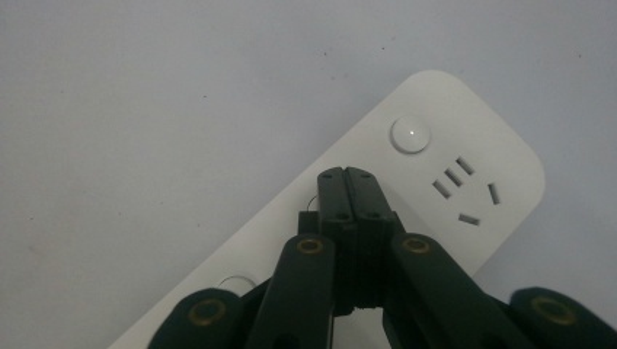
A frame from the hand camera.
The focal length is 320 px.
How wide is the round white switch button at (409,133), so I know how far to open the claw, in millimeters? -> About 15 millimeters.
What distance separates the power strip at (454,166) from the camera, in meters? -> About 0.119 meters.
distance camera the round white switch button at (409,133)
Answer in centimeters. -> About 11.9 centimeters.
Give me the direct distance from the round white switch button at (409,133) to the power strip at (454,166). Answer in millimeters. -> About 21 millimeters.
